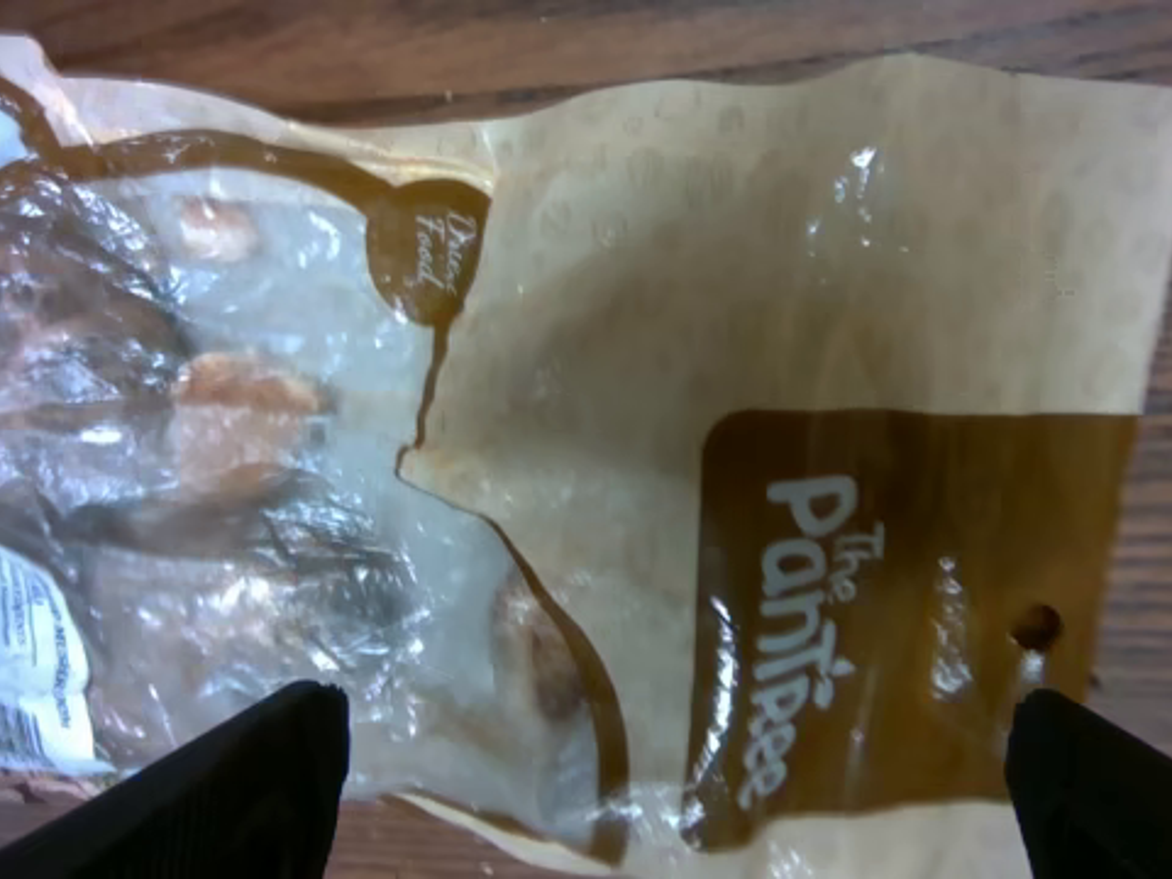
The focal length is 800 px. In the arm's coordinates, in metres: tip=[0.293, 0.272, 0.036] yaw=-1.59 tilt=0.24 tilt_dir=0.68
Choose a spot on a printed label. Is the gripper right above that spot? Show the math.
Printed label: at (8, 655)
Spot straight below the gripper: (703, 647)
Offset right in the picture: about -0.124 m
Offset up in the picture: about -0.013 m
Picture right, in the arm's axes = (cos(yaw), sin(yaw)) = (cos(-1.59), sin(-1.59)) = (-0.019, -1.000)
Picture up, in the arm's axes = (-sin(yaw), cos(yaw)) = (1.000, -0.019)
Move = offset right * picture right + offset up * picture up = -0.124 * (-0.019, -1.000) + (-0.013) * (1.000, -0.019) = (-0.011, 0.124) m
Goal = tip + move = (0.293, 0.272) + (-0.011, 0.124) = (0.282, 0.396) m
Length of the move = sqrt((-0.011)^2 + 0.124^2) = 0.124 m
Lined up (within 0.02 m)? 0.124 >= 0.02, so no
